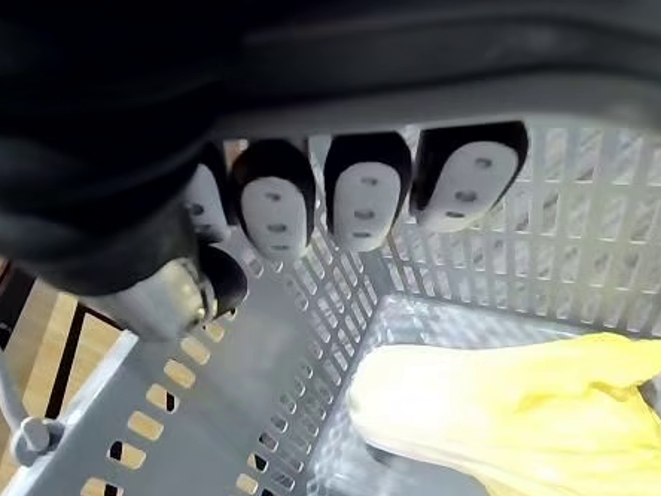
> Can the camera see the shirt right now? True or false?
false
